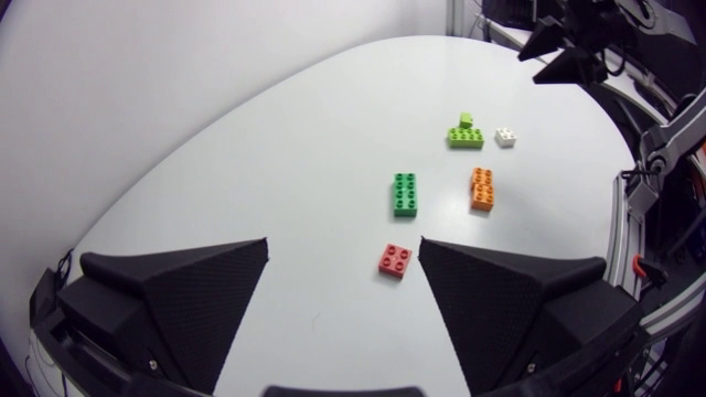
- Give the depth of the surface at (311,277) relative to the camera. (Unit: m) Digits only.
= 0.296
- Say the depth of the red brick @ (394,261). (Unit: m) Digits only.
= 0.274
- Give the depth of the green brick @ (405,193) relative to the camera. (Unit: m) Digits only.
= 0.336
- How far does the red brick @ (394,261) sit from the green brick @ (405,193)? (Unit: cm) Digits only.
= 10.1
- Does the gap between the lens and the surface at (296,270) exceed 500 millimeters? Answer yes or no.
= No.
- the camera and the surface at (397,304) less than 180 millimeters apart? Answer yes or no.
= No.
